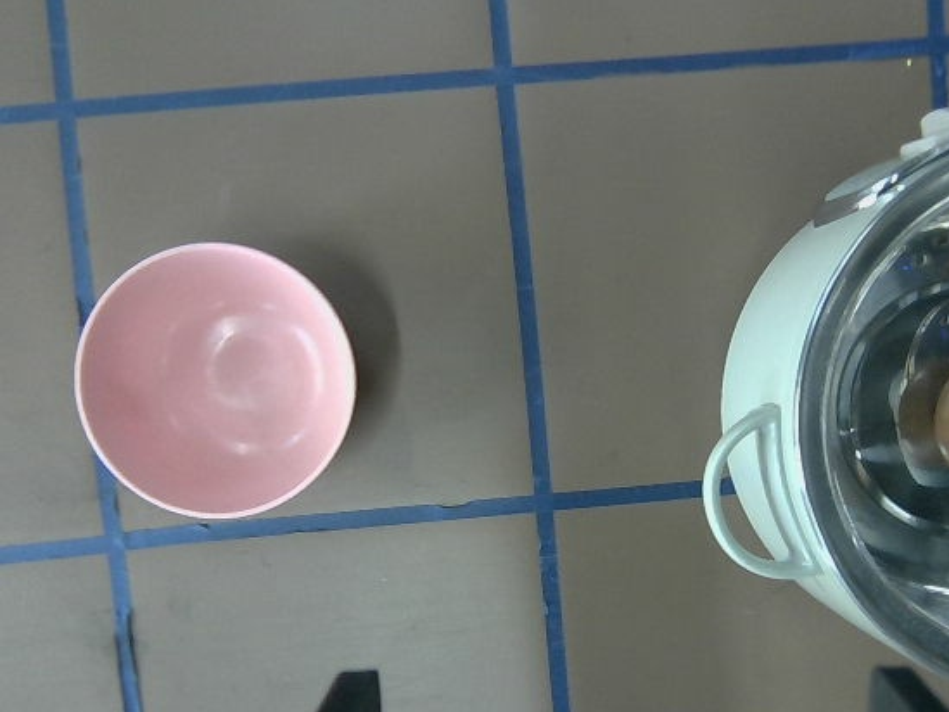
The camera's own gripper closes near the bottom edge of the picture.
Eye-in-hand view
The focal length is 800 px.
In camera terms, does the TCP go up or down to point at the pot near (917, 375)?
A. down
B. up
=> B.
I need to center on the pot. Shift left or right?
A. right
B. left
=> A.
Question for the scene: gripper goes 15cm ahead in its facing direction — is the pot still beyond it?
A. No
B. Yes
=> B.
